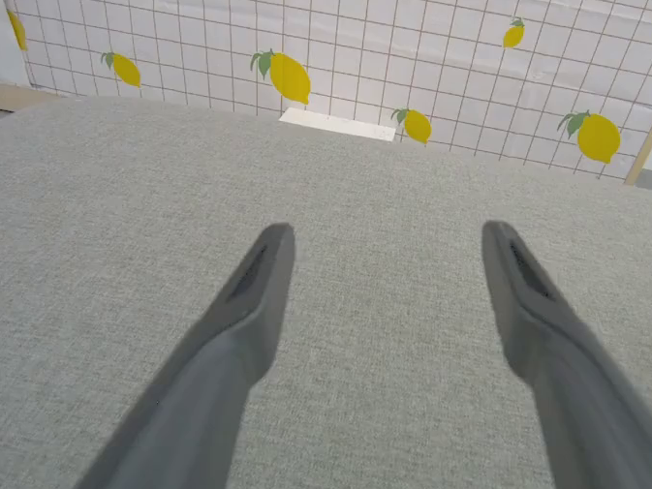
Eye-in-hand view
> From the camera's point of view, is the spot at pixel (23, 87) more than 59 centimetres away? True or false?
true
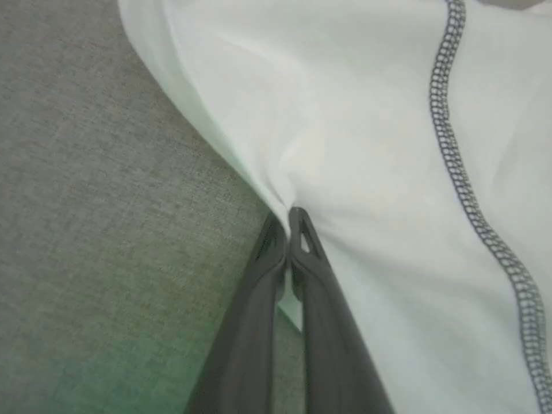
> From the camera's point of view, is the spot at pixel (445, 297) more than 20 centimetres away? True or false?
false
